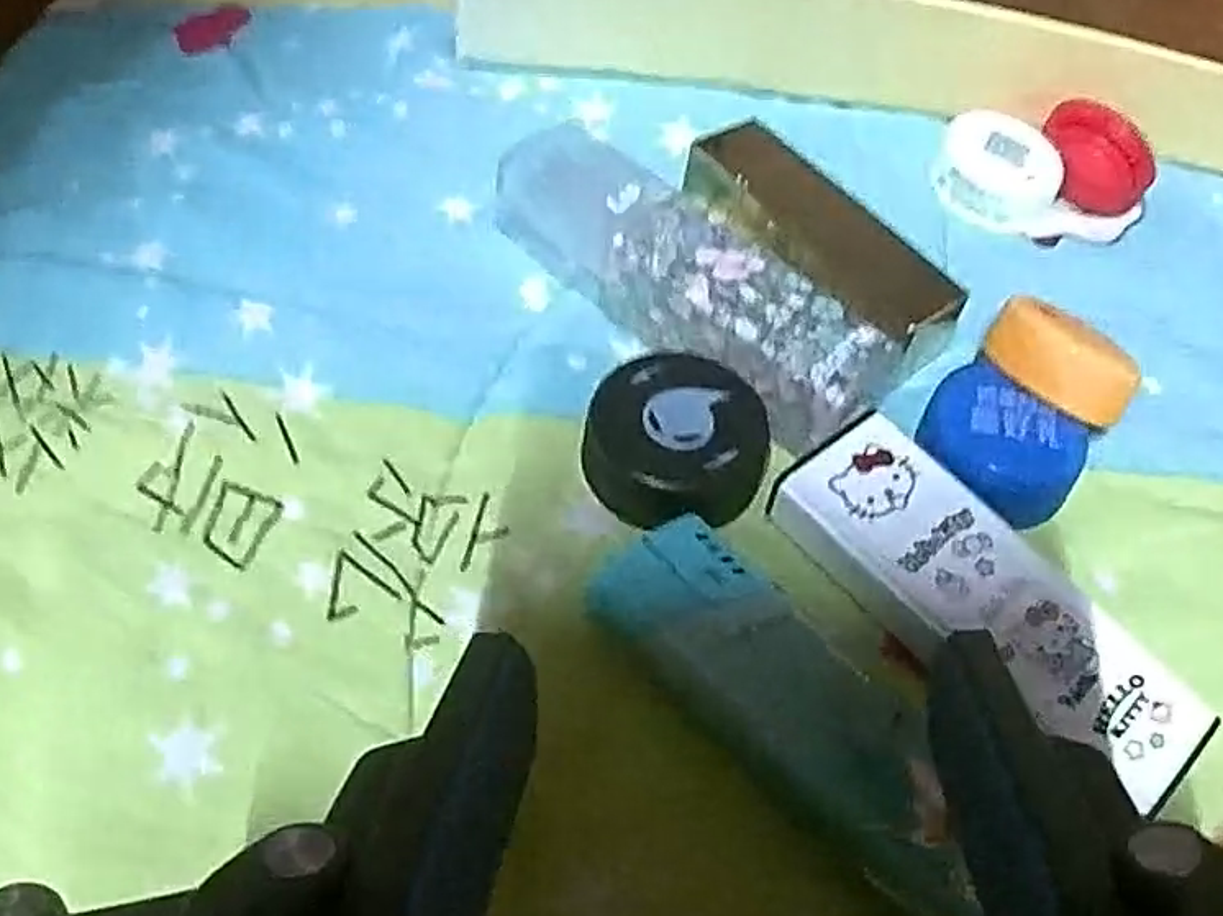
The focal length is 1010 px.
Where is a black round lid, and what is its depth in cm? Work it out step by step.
Location: (679, 436)
Edges: (582, 439), (769, 439)
Size in the image = 769 - 582 = 187 px
True size ~ 2.9 cm
Distance from the camera = focal length * true size / size in the image = 1010 * 2.9 / 187 = 15.7 cm
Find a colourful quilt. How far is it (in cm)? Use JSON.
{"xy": [133, 489], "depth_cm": 14.0}
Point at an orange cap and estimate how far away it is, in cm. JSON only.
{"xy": [1035, 340], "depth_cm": 17.3}
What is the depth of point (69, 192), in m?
0.177
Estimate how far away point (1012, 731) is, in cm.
9.4
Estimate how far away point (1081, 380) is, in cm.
17.0
